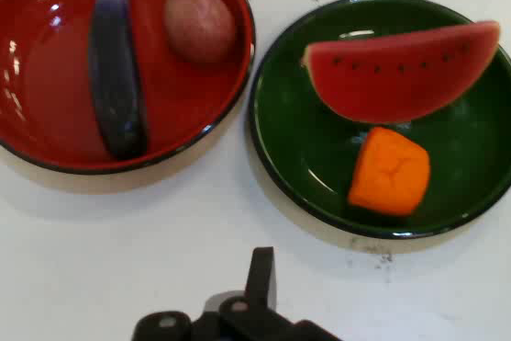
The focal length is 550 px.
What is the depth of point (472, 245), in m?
0.43
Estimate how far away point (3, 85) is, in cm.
48.2
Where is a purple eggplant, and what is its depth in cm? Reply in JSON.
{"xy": [115, 83], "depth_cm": 44.4}
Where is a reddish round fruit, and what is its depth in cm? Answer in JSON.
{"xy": [199, 24], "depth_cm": 45.1}
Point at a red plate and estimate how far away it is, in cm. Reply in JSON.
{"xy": [37, 83], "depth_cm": 49.3}
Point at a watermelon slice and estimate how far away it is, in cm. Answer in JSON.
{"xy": [399, 70], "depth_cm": 42.0}
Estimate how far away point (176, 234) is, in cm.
43.6
